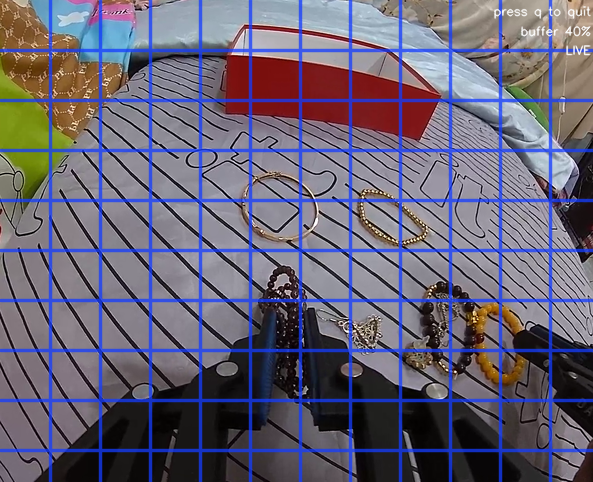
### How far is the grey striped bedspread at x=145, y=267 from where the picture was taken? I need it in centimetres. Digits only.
15.0

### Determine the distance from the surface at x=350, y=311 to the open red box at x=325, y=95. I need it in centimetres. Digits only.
20.7

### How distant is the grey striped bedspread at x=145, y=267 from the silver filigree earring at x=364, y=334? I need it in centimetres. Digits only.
13.7

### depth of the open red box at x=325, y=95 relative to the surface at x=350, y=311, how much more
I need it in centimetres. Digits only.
8.9

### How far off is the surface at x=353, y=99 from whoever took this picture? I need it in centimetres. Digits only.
25.4

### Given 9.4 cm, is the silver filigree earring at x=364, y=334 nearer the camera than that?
no

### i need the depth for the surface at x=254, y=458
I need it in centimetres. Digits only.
10.3

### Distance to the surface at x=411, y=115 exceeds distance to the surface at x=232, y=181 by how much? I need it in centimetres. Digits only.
6.9

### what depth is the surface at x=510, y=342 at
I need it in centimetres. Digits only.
16.2

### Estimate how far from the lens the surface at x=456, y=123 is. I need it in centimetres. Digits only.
37.2

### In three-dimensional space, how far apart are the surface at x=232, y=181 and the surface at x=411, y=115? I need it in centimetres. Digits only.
21.3

